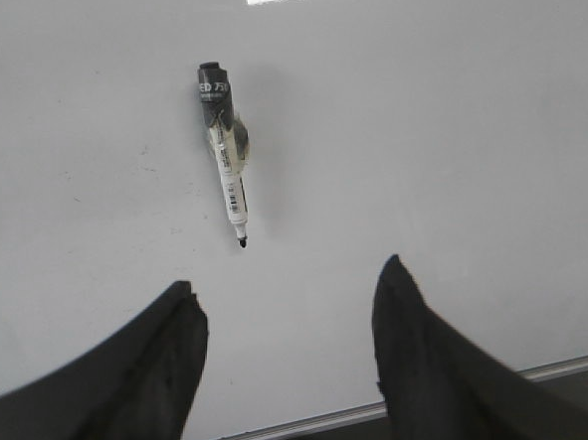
The depth of the point at <461, 309> is 17.1 inches.
The 3D distance between the point at <239, 250> and the point at <77, 274> comes to 4.9 inches.
The camera sees the point at <379, 17> at a depth of 13.0 inches.
The distance of the point at <291, 393> from the point at <113, 67> is about 12.1 inches.
In this image, the depth of the point at <291, 393> is roughly 17.6 inches.
Measured from the camera, the point at <77, 274> sits behind the point at <113, 67> by 2.1 inches.
